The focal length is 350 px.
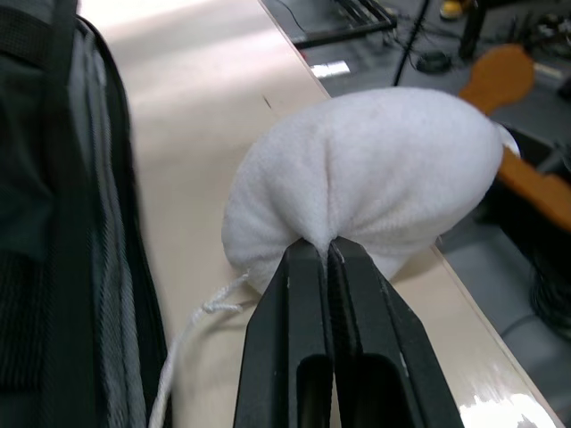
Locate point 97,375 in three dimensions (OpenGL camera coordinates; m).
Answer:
(-0.051, -0.045, -0.095)

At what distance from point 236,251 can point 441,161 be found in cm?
6.4

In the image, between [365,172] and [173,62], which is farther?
[173,62]

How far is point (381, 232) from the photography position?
0.317ft

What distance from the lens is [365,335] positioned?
6.2 cm

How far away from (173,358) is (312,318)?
68 millimetres

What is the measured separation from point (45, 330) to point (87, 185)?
5.6 cm

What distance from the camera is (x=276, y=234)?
9.9 cm

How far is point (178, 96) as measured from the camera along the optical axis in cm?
22.3

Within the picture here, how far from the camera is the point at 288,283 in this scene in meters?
0.07

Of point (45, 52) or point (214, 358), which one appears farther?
point (45, 52)

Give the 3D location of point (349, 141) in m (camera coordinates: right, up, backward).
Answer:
(0.018, 0.019, -0.094)

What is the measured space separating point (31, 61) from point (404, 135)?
6.30 inches

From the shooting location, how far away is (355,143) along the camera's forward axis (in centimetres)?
9.4

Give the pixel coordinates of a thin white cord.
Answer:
(171,358)

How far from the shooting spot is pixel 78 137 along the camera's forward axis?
14.3 centimetres

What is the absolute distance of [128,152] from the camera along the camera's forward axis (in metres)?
0.18
